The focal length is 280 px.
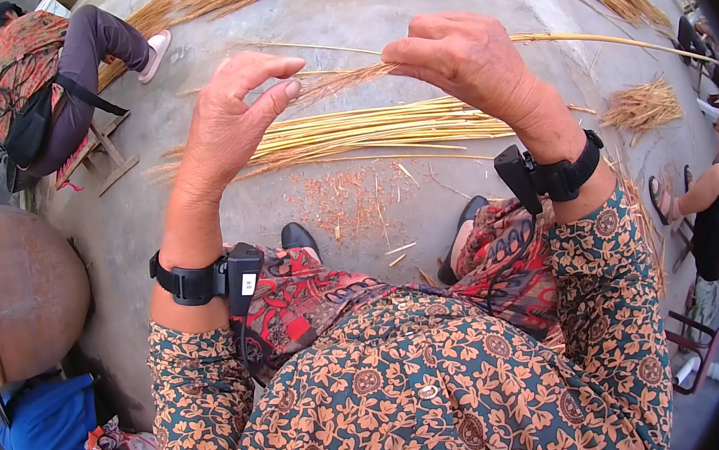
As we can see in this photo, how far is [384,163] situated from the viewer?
70.1 cm

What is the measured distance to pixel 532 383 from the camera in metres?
0.155

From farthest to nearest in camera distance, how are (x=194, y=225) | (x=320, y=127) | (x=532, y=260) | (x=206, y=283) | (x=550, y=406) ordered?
(x=320, y=127), (x=532, y=260), (x=206, y=283), (x=194, y=225), (x=550, y=406)

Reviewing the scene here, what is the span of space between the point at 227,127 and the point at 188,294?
14.4 centimetres

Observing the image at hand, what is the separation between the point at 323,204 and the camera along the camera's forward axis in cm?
70.5

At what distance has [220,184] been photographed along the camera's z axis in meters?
0.196

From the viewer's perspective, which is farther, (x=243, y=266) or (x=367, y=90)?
(x=367, y=90)

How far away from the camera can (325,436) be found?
16.1cm

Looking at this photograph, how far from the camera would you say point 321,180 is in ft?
2.320

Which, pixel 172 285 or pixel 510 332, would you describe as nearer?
pixel 172 285

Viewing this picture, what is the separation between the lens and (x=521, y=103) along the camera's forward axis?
17.4 cm

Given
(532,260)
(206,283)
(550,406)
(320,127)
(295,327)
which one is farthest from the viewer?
(320,127)

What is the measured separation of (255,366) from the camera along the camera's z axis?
1.045 feet

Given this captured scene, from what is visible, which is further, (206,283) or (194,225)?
(206,283)

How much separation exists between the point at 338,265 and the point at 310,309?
327 mm

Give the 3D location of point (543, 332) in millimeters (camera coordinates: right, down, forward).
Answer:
(254, 144, 300)

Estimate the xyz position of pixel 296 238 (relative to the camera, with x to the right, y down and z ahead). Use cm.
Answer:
(-15.7, 3.3, 68.5)

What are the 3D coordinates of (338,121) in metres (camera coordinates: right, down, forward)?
(-0.049, -0.263, 0.676)

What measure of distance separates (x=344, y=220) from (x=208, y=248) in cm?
50.3

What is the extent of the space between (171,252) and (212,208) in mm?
53

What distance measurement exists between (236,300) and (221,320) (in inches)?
1.40

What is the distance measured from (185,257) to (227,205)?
57.3 centimetres

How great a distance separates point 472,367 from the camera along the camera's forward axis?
0.192 metres
